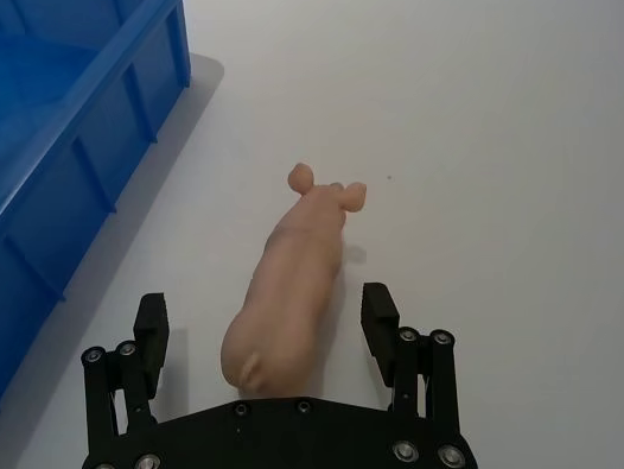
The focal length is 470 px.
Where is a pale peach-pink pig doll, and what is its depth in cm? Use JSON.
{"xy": [272, 335], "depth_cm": 14.5}
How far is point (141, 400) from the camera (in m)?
0.131
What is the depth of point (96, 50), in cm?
30.3
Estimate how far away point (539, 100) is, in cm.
28.0
